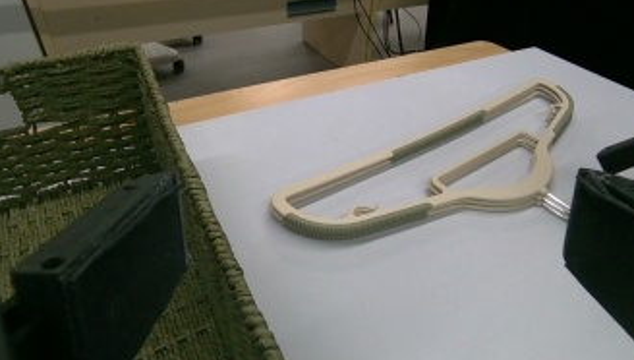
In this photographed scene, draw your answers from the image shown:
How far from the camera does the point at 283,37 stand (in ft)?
7.430

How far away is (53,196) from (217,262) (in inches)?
10.11

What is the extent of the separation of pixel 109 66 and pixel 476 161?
342 mm

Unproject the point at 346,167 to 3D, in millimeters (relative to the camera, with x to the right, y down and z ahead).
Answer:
(29, -12, 399)

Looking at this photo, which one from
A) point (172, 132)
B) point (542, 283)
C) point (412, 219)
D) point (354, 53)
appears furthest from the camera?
point (354, 53)

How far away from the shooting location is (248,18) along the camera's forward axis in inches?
58.92

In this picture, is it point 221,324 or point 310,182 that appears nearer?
point 221,324

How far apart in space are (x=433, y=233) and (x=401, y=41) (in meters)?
1.769

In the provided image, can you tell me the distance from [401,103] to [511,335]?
0.309m

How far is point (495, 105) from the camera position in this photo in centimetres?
49.8

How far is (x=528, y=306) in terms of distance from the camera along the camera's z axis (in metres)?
0.292

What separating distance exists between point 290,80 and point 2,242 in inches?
15.32

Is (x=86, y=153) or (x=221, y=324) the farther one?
(x=86, y=153)

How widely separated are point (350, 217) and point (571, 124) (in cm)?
32.9

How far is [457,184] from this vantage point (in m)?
0.396

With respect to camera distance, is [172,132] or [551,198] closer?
[172,132]

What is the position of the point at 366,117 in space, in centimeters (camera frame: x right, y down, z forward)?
(5.8, -7.3, 48.4)

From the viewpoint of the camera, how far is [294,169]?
406mm

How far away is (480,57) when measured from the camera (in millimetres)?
683

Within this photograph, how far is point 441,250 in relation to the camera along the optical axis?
0.331m

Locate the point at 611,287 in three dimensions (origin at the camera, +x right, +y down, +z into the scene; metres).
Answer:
(0.057, 0.021, 0.079)

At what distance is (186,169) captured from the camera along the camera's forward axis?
20.8 centimetres

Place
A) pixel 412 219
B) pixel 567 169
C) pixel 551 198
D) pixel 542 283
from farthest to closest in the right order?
pixel 567 169 > pixel 551 198 > pixel 412 219 > pixel 542 283
